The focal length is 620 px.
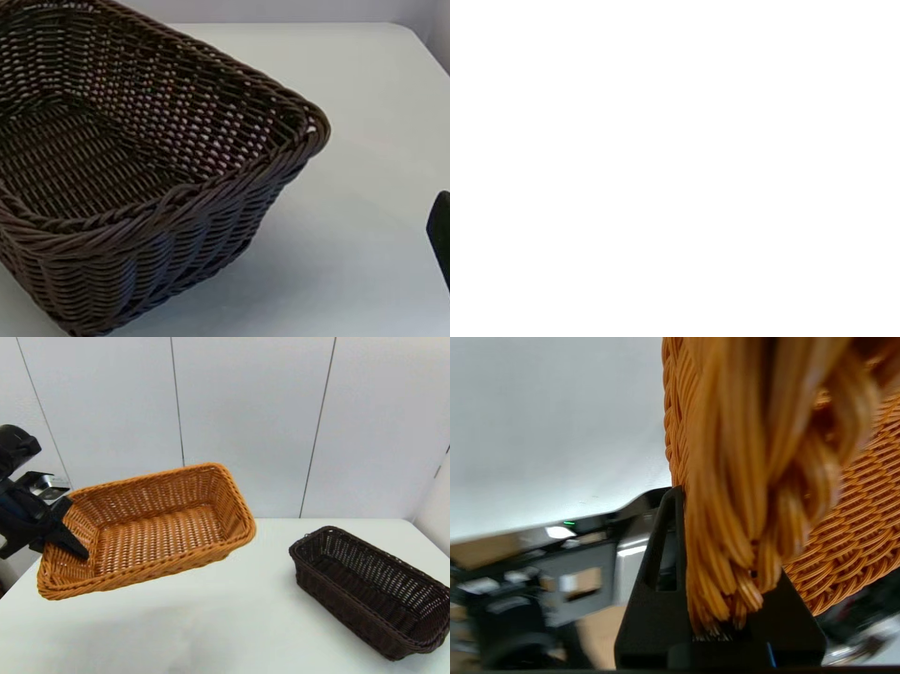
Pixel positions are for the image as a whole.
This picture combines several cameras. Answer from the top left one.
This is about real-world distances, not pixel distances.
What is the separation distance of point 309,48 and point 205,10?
12.5 cm

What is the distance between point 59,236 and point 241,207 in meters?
0.111

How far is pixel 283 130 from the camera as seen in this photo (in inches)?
14.88

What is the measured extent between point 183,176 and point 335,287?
133 mm

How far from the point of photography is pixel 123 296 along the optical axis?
329mm

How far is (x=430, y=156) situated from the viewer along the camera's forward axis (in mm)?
535

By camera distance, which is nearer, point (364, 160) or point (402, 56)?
point (364, 160)

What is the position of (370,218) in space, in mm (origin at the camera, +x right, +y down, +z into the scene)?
(101, 37, 458)

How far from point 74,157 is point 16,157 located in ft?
0.149

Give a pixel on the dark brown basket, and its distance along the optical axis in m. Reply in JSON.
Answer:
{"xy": [95, 133], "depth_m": 0.506}

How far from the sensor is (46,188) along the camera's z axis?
441 mm

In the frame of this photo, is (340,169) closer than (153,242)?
No

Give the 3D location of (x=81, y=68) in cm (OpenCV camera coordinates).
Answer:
(-12.5, -8.6, 53.3)

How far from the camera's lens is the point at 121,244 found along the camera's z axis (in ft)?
0.946

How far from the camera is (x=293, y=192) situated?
48.1 centimetres

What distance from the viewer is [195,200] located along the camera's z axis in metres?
0.312

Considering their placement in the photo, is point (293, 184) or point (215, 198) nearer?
point (215, 198)

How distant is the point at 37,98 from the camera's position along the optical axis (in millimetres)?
537
